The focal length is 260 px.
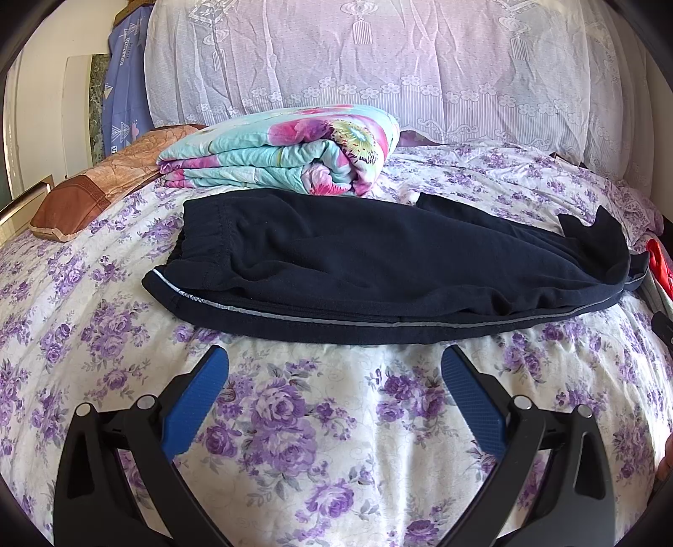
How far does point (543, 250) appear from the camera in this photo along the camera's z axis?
0.730ft

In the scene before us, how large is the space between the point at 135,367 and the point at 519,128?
862 millimetres

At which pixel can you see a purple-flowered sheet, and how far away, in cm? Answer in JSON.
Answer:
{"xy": [316, 442], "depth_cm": 10.3}

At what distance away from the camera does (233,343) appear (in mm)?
153

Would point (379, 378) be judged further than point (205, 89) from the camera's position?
No

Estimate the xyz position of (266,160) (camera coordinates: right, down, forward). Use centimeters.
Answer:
(-10.3, -17.7, 35.9)

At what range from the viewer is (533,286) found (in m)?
0.20

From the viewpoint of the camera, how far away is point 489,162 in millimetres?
512

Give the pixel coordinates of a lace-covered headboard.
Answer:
(379, 63)

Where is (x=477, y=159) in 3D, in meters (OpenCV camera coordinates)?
(0.358, -0.293, 0.528)

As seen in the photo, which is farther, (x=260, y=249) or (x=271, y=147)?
(x=271, y=147)

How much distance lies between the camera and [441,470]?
0.10 metres

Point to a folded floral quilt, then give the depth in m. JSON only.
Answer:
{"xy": [286, 152], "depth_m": 0.350}

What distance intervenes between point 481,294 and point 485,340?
3.8cm

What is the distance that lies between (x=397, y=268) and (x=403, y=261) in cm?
1.0

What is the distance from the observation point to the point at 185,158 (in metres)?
0.40

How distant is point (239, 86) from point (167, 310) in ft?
2.53

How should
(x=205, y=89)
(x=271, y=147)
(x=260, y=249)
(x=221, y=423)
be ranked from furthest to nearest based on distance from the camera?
(x=205, y=89) > (x=271, y=147) > (x=260, y=249) > (x=221, y=423)

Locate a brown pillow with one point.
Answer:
(93, 189)

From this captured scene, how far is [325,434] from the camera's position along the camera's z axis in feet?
0.35

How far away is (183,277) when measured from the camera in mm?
169
